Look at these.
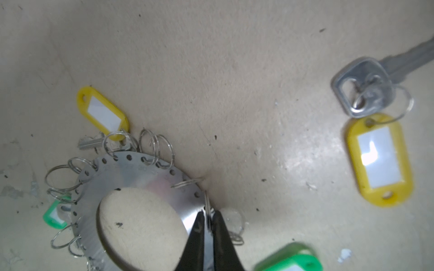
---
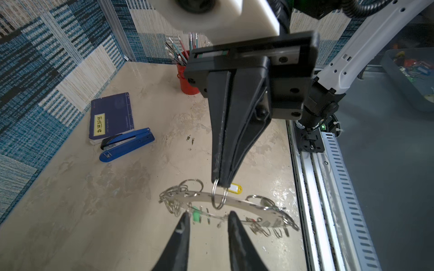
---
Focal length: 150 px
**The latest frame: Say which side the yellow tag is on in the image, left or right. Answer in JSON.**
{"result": "left"}

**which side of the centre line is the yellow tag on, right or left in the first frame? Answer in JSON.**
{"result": "left"}

